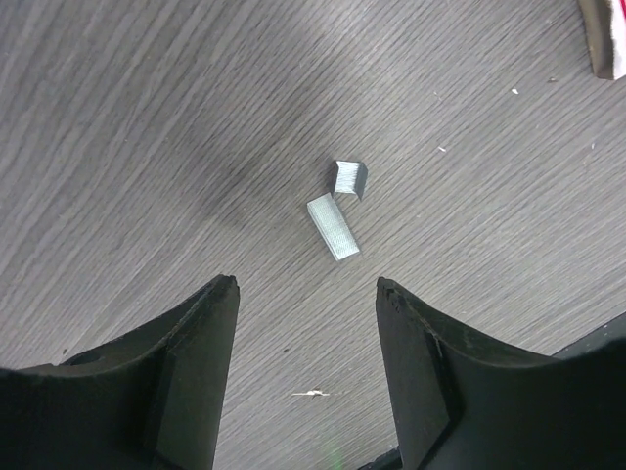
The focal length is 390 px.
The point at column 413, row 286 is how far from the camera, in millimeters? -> Around 202 mm.
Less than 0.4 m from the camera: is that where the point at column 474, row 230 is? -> Yes.
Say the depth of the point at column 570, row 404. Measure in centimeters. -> Around 4.4 cm.
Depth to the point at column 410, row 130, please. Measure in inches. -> Around 6.1 in.
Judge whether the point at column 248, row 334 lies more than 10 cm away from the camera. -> Yes.
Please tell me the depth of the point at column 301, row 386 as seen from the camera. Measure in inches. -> Around 9.4 in.
